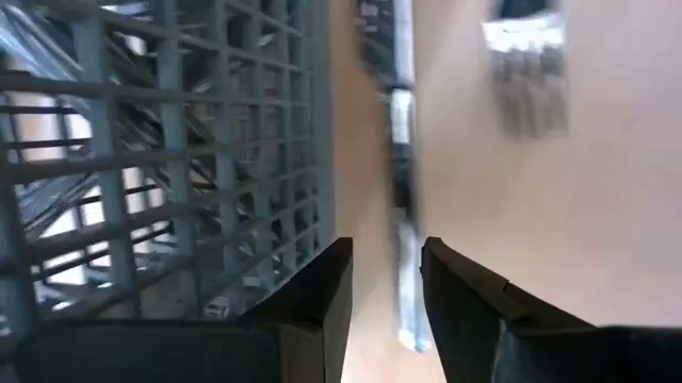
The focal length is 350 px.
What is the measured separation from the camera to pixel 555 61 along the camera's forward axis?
0.117 m

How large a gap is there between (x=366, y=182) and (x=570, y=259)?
0.083 m

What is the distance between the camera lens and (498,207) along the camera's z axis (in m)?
0.133

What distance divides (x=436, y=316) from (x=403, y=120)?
0.079 meters

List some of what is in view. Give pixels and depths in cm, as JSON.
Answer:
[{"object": "knife", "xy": [403, 193], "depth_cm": 14.3}]

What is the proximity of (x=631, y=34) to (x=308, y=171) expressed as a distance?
0.119m

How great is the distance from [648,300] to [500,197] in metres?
0.063

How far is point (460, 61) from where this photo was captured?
4.98 inches

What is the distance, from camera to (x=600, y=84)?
0.375 ft

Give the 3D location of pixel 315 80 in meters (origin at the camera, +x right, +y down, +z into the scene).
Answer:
(-0.011, -0.046, 0.139)

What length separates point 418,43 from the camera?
0.425 feet

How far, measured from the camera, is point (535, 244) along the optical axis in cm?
13.1

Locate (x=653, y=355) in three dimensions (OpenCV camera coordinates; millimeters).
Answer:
(31, 16, 34)

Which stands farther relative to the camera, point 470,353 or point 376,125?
point 376,125

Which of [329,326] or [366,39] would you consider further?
[366,39]

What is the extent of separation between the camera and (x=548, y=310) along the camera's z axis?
6.2 cm

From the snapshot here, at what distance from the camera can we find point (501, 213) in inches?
5.23

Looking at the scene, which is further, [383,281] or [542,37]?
[383,281]
